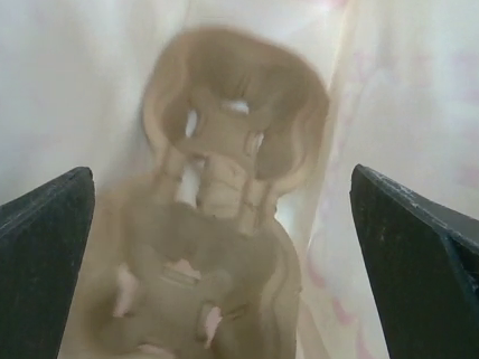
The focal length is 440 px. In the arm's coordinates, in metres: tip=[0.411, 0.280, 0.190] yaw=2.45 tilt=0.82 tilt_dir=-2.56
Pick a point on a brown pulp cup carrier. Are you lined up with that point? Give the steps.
Brown pulp cup carrier: at (231, 96)
Where the gripper would land if lowered straight down: (150, 124)
Error right in the picture: about 0.054 m
Error up in the picture: about 0.020 m
Picture right, in the arm's axes = (cos(yaw), sin(yaw)) = (cos(2.45), sin(2.45)) = (-0.770, 0.638)
Picture up, in the arm's axes = (-sin(yaw), cos(yaw)) = (-0.638, -0.770)
Move = error right * picture right + error up * picture up = 0.054 * (-0.770, 0.638) + 0.020 * (-0.638, -0.770) = (-0.054, 0.019) m
Goal = tip + move = (0.411, 0.280) + (-0.054, 0.019) = (0.357, 0.299) m
Length of the move = sqrt((-0.054)^2 + 0.019^2) = 0.057 m
Lined up (within 0.02 m)? 0.057 >= 0.02, so no
